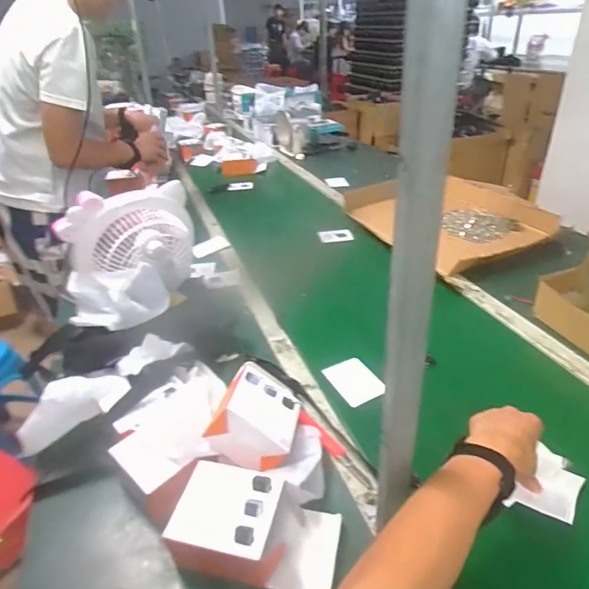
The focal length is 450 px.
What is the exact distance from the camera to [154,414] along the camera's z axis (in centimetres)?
57.9

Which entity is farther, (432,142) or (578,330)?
(578,330)

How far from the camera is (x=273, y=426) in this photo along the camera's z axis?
0.561 m

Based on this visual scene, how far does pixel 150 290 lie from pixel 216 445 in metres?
0.363

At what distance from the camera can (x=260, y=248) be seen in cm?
181.3

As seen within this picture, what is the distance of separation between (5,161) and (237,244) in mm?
881

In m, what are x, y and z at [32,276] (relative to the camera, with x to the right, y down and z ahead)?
(-0.692, -0.047, 1.175)

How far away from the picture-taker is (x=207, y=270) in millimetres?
1111

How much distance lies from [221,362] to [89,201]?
351 mm

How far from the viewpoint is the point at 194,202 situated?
53.36 inches

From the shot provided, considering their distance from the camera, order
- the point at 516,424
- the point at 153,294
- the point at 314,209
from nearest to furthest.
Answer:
1. the point at 516,424
2. the point at 153,294
3. the point at 314,209

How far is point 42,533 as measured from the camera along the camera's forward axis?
1.791 feet

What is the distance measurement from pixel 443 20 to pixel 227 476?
483mm

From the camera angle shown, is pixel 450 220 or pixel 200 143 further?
pixel 200 143

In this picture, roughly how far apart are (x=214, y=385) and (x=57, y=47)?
0.791 meters

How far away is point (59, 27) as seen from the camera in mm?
1010

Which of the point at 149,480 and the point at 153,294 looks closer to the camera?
the point at 149,480

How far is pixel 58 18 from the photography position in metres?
1.007

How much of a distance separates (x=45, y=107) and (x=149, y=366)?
0.643 m

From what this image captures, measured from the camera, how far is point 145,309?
2.600 ft

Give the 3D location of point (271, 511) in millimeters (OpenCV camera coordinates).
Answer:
(-26, 238, 488)

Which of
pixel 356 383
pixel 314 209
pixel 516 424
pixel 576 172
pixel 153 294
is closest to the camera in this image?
pixel 516 424

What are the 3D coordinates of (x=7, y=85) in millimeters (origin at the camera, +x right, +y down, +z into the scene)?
(-592, -430, 919)
